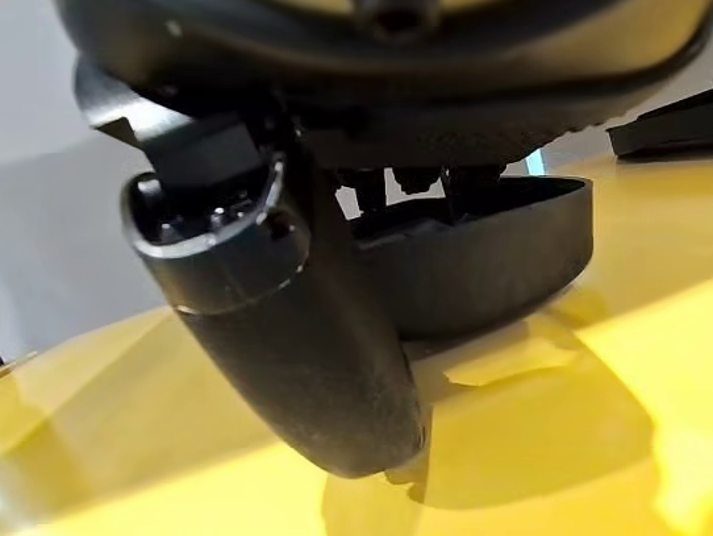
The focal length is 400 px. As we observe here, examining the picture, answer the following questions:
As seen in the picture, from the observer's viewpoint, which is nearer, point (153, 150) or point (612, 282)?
point (153, 150)

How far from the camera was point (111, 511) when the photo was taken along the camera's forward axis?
12.5cm

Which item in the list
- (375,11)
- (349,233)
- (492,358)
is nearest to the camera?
(375,11)

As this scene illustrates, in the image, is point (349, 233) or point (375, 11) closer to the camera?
point (375, 11)

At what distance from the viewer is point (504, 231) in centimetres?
11.3

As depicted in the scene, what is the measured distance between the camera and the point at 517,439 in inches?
3.72

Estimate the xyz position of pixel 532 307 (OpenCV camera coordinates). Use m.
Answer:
(0.063, 0.014, 0.138)

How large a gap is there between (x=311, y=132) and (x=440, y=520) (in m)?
0.080

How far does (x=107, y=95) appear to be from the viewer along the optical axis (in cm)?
5.8

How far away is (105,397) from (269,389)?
22.8 cm

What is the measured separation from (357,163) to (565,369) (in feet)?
0.286

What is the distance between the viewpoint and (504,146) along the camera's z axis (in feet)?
0.226

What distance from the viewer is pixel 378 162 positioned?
7.1 cm

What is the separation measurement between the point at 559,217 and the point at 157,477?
154 mm

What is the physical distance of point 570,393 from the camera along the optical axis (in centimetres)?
10.3

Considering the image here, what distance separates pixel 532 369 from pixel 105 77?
0.121 m

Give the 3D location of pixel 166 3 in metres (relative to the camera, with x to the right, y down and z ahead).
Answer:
(-0.021, -0.029, 0.045)

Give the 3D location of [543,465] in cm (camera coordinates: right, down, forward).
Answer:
(4.1, 4.3, 8.5)

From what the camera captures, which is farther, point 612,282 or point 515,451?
point 612,282

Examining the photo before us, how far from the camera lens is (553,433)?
93 mm

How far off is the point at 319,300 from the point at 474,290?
7.0 cm

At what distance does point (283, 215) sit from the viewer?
53 mm

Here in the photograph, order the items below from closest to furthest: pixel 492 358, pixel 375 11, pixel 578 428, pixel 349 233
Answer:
pixel 375 11, pixel 349 233, pixel 578 428, pixel 492 358
